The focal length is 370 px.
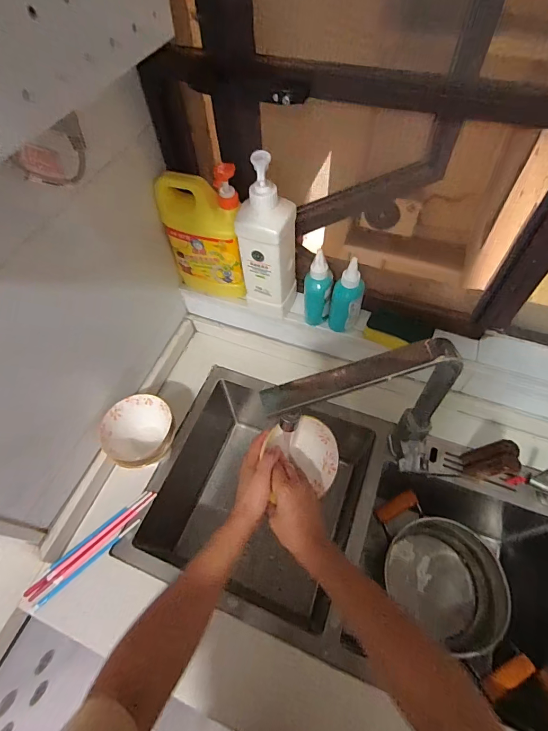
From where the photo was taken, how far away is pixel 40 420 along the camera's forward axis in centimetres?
58.9

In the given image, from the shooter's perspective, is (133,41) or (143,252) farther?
(143,252)

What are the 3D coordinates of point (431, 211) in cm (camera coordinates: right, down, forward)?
(38.6, -37.8, 91.2)

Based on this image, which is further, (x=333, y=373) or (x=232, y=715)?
(x=232, y=715)

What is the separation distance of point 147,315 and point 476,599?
843 millimetres

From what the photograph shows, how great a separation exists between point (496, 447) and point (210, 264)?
0.58 m

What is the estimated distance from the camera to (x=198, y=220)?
0.62 metres

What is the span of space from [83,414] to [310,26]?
1.35 meters

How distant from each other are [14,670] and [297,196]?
1161 mm

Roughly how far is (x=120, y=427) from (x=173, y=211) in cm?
39.4

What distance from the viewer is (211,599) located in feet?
1.38

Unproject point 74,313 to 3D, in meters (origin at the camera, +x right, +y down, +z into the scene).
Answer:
(-0.322, -0.085, 0.602)

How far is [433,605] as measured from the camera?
2.423ft

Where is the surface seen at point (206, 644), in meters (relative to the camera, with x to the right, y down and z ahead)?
(-0.099, 0.409, 0.546)

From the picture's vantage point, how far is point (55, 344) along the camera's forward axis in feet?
1.91

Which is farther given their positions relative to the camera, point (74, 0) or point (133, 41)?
point (133, 41)

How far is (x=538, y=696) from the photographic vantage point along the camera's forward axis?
1.805 feet

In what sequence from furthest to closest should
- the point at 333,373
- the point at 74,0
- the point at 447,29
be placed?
the point at 447,29
the point at 333,373
the point at 74,0

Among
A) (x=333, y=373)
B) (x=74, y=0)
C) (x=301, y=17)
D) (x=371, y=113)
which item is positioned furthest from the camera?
(x=301, y=17)

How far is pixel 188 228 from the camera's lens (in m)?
0.64

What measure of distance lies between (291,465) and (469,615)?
514 mm

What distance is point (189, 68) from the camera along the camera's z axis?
0.53 m

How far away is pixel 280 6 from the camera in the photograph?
1.17m
